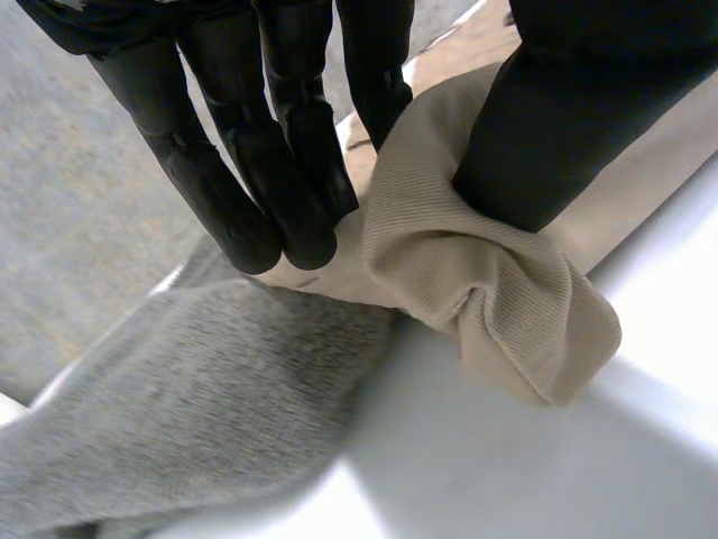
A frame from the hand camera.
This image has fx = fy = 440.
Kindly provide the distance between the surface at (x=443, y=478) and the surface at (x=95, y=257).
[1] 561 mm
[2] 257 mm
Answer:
[1] 561 mm
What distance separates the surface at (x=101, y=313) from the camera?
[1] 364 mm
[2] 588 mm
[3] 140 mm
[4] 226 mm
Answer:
[2] 588 mm
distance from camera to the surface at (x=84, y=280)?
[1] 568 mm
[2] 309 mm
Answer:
[1] 568 mm
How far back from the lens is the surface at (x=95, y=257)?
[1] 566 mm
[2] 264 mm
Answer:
[1] 566 mm
